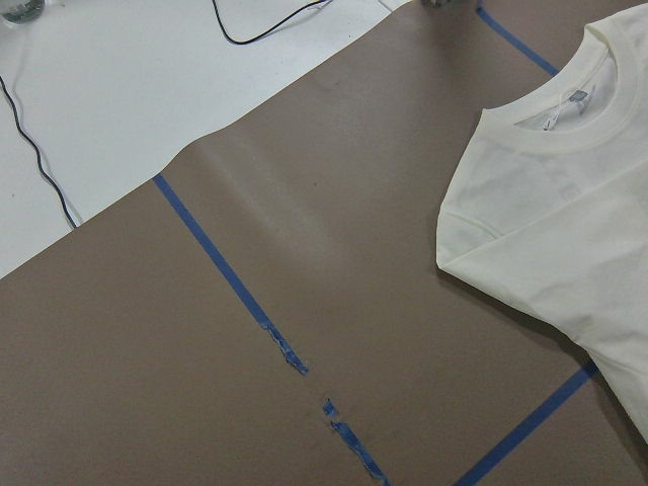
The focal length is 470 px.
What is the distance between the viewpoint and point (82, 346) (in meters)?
0.428

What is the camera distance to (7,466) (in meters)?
0.395

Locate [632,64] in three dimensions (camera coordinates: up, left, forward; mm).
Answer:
(191, -323, 492)

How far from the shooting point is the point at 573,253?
42.3 cm

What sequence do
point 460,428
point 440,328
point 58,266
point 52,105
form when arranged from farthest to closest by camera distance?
point 52,105, point 58,266, point 440,328, point 460,428

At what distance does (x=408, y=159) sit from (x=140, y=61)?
1.485 feet

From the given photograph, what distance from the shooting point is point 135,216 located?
0.473 meters

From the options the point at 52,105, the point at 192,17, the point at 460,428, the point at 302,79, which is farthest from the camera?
the point at 192,17

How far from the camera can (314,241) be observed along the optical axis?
0.448m

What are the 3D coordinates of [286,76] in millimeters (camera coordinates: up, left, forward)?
(236, 54, 657)

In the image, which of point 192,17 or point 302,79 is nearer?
point 302,79

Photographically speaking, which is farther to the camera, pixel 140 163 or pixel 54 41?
pixel 54 41

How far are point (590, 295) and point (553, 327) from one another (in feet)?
0.143

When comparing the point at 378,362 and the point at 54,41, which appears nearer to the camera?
the point at 378,362

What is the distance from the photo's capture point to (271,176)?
1.566 feet

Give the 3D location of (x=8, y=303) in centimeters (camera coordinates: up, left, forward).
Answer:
(-5.5, 30.2, 44.9)

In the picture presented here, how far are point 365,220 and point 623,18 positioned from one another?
1.216ft

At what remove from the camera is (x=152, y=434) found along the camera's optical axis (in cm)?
39.5

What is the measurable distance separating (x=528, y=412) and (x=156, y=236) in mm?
368

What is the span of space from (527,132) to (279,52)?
372 millimetres

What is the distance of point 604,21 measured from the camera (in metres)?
0.511

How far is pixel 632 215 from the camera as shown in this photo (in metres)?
0.432

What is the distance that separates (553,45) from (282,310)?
408 millimetres
